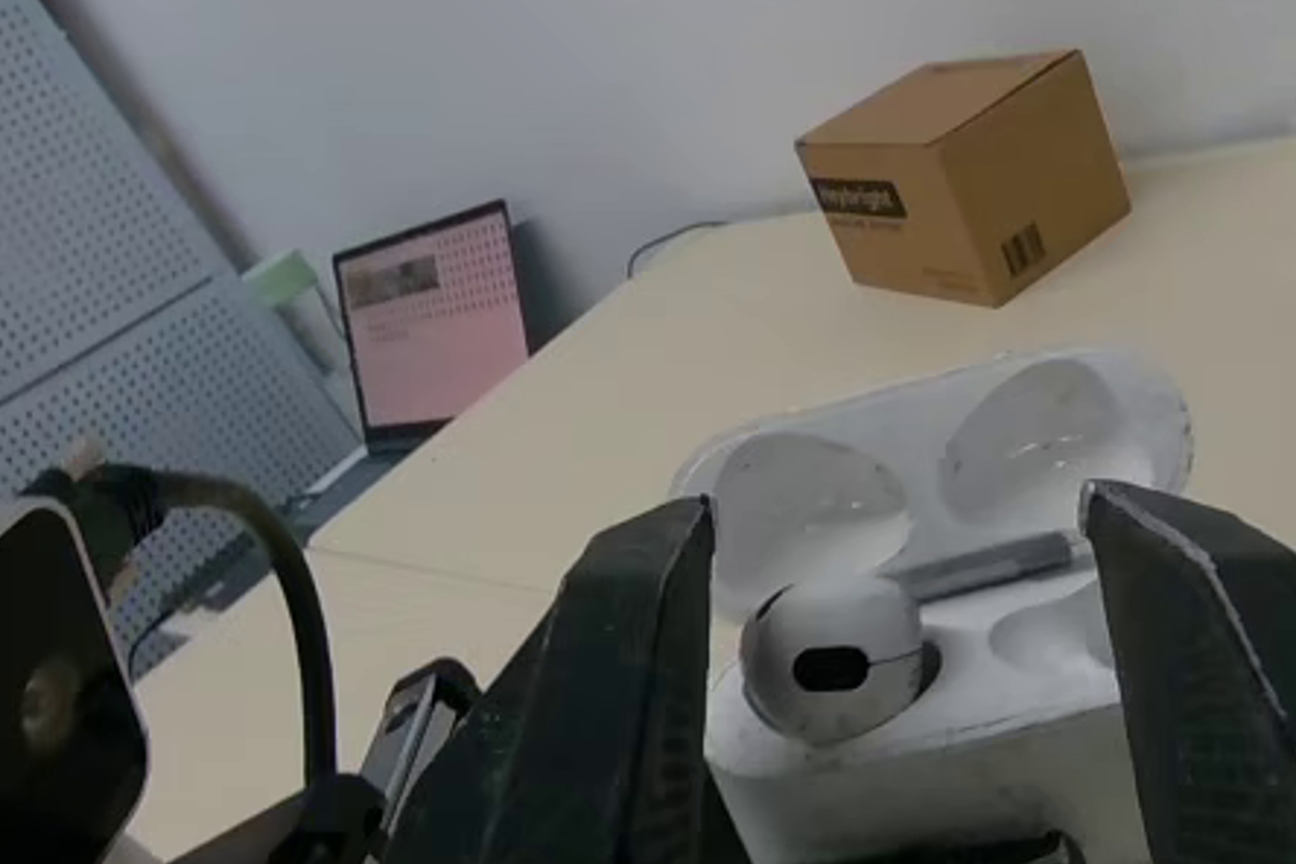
If someone said the lid is farther from the camera than the earbud at (x=836, y=658), would they be wrong or right?

right

If I tell someone to run a cable straight from the camera to one object, which needs less cable, the lid or the earbud at (x=836, y=658)?

the earbud

If the robot was trying to centre the lid, did its aim overshoot to the left?

yes

Suppose someone pokes the lid so it slides left in the picture; does it go away from the centre or toward the centre of the frame?

toward the centre

